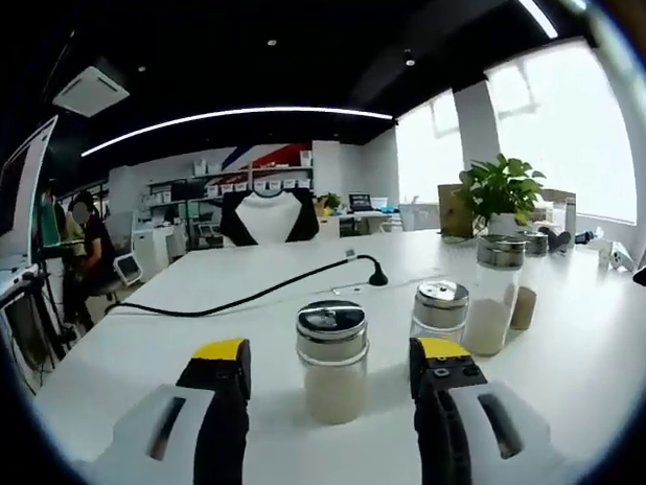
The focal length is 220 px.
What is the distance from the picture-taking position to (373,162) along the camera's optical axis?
4802 mm

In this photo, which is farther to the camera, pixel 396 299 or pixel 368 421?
pixel 396 299

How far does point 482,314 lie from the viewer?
0.17 m

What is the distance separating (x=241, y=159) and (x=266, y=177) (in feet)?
2.54

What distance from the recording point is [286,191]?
1.09 metres

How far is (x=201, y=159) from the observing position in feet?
13.76

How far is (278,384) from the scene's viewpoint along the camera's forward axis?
168 millimetres

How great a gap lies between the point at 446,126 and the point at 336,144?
2891 mm

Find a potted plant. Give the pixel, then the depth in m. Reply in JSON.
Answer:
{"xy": [504, 191], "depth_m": 0.585}

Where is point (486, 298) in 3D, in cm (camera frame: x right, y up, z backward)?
(15.4, -5.3, -16.1)

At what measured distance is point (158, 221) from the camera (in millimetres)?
3988

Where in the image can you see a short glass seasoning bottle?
[332,363]

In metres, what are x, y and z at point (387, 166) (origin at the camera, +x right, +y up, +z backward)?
(1.336, 1.593, -4.283)

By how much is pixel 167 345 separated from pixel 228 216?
0.82 meters

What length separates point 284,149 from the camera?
15.706 ft

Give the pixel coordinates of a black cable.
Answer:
(261, 293)

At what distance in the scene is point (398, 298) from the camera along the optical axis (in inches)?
13.37

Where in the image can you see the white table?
(576, 350)

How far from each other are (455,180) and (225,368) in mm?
3277

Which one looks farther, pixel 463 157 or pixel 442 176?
pixel 442 176

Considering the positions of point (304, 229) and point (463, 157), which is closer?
point (304, 229)
